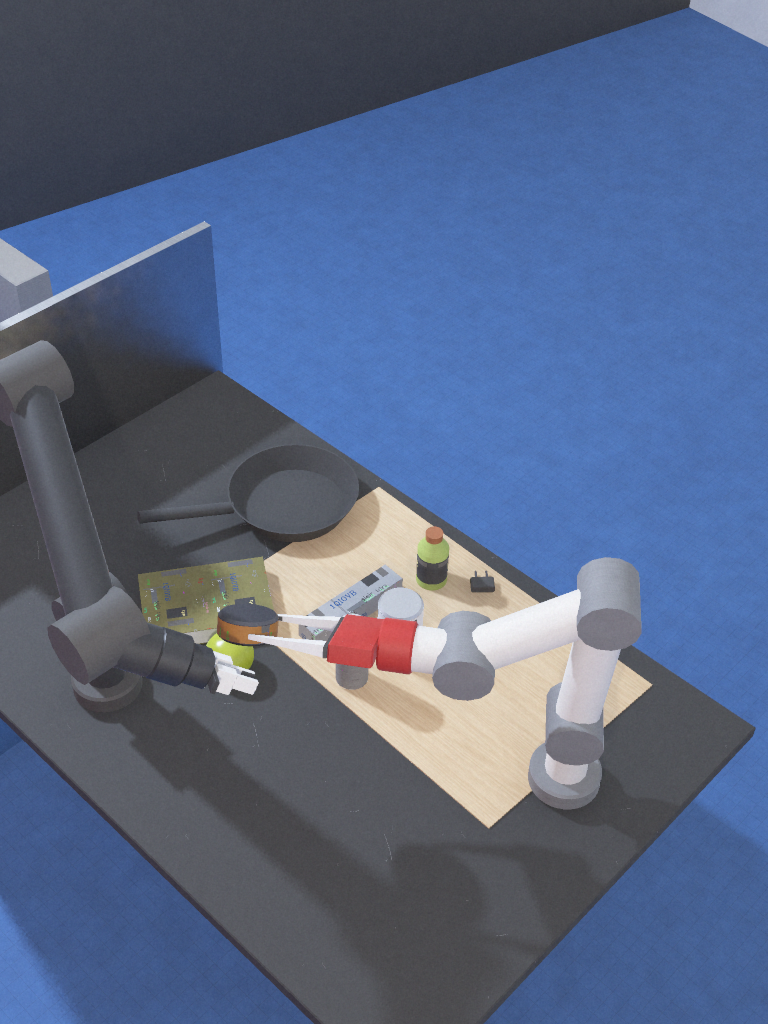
what depth is the can near column 246, row 623 at
No need to be exact.
1.8 m.
What's the depth to the box near column 354, row 601? No need to be exact.
2.2 m.
In this image, which is closer: the pan near column 281, row 494 or pixel column 103, row 694?
Pixel column 103, row 694.
